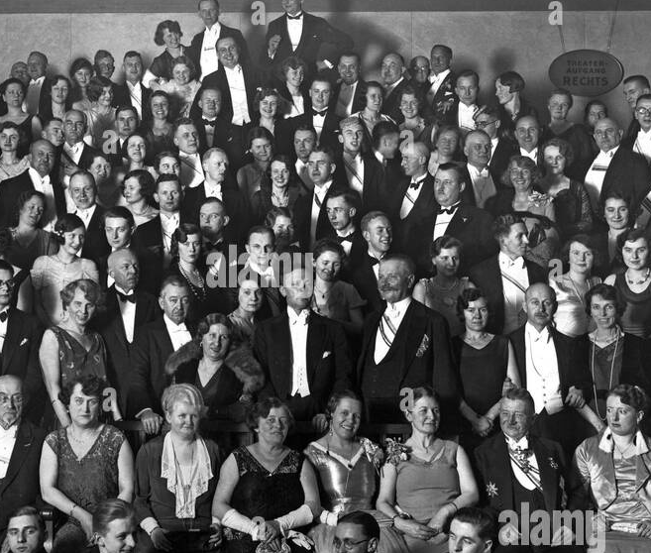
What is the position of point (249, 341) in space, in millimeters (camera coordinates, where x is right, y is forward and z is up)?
(-358, 5940, -304)

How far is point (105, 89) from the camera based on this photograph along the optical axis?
27.8ft

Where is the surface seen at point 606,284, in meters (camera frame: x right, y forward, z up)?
(1.30, 5.97, -0.04)

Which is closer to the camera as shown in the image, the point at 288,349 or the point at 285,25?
the point at 288,349

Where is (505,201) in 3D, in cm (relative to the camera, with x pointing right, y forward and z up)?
(101, 720, 42)

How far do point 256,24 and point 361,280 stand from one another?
4583 millimetres

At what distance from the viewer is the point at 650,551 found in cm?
512

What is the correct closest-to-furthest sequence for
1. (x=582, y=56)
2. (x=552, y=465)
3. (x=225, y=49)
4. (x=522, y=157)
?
(x=552, y=465), (x=522, y=157), (x=225, y=49), (x=582, y=56)

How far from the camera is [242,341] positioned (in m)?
5.93

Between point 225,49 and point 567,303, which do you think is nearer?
point 567,303

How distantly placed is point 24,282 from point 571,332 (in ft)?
8.84

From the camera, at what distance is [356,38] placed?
10511 millimetres

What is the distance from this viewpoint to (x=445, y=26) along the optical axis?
34.8 ft

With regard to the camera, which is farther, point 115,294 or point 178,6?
point 178,6

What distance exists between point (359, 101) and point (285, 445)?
370cm

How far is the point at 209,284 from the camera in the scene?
253 inches

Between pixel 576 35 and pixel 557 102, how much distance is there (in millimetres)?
2586

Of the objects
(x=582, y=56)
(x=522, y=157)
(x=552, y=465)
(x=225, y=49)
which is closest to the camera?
(x=552, y=465)

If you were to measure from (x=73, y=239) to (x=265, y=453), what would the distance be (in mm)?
1823

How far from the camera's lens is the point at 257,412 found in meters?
5.26

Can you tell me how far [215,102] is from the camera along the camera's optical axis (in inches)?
314

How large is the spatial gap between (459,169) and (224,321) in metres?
1.87

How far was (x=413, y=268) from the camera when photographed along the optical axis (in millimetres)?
6164
